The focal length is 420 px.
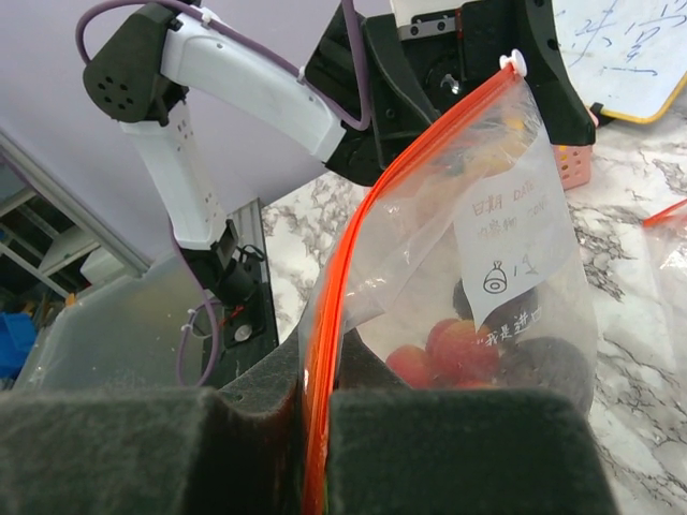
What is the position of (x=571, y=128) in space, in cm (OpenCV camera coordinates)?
(13.9, -8.1, 25.7)

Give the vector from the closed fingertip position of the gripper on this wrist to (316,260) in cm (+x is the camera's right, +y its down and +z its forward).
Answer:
(-4.1, -1.7, 53.5)

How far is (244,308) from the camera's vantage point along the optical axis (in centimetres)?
66.7

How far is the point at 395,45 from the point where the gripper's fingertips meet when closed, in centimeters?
20.1

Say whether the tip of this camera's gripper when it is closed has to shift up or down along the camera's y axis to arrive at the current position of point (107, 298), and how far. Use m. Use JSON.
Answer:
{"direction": "down", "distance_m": 0.068}

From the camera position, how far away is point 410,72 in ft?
0.872

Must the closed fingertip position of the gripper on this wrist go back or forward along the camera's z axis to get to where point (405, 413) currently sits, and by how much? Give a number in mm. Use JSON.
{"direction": "back", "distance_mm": 116}

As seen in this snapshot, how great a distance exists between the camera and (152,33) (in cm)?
35.6

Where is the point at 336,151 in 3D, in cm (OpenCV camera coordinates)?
(-0.9, -10.7, 41.9)

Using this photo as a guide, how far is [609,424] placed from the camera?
0.352 metres

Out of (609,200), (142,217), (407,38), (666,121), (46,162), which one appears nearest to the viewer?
(407,38)

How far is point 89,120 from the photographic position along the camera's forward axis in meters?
0.729

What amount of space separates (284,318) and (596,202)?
1.444ft

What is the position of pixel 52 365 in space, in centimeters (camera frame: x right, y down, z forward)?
(-58.3, 21.0, 83.0)

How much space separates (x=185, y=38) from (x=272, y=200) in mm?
569

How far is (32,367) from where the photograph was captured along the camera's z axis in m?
0.857

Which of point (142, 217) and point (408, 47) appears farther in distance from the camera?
point (142, 217)

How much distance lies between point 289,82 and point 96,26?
461mm

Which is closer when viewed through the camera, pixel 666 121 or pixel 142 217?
pixel 666 121

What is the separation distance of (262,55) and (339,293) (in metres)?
0.361

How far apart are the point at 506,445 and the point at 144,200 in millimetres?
920

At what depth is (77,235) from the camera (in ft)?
7.785

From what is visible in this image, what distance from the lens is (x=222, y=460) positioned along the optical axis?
0.033 m

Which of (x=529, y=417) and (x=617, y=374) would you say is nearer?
(x=529, y=417)

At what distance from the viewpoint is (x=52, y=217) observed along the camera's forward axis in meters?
2.426

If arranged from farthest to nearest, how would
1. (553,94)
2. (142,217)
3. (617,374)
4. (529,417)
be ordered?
(142,217) → (617,374) → (553,94) → (529,417)

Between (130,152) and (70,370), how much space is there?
423 millimetres
